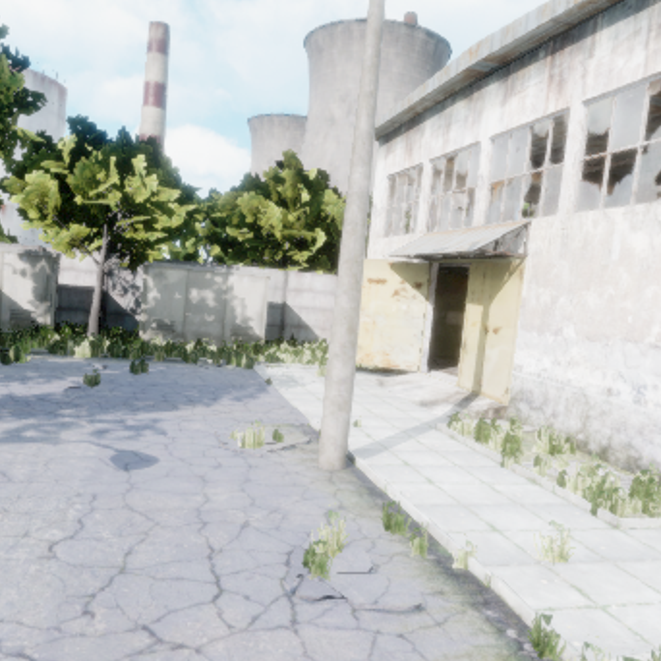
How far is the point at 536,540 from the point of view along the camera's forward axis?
27.7ft

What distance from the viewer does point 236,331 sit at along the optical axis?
27339 mm

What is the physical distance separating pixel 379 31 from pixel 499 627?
8.93 metres

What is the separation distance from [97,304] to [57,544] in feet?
63.8

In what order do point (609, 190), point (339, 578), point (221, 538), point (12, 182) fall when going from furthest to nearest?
point (609, 190)
point (12, 182)
point (221, 538)
point (339, 578)

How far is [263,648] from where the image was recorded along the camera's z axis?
527cm

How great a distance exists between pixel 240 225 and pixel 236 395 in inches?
588

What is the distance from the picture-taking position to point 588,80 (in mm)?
14730

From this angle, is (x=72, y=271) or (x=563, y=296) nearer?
(x=563, y=296)

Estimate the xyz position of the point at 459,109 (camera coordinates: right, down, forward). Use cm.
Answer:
(421, -728, 2071)

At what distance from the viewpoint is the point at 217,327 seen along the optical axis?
88.8 ft

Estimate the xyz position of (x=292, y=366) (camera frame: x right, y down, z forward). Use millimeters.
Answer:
(-1441, 1368, 23084)

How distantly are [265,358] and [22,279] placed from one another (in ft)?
34.8

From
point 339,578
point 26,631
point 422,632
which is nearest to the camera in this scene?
point 26,631

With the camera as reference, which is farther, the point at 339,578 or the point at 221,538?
the point at 221,538

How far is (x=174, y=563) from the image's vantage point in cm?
664

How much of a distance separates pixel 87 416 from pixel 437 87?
15536 millimetres

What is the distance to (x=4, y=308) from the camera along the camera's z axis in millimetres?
24516

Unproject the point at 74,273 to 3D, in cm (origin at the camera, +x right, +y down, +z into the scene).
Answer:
(-1204, -264, 2864)

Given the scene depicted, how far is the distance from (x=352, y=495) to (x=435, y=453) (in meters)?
3.58

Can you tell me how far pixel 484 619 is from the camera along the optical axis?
618 centimetres

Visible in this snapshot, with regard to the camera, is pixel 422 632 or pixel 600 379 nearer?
pixel 422 632

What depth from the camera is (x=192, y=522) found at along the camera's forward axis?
7784 millimetres
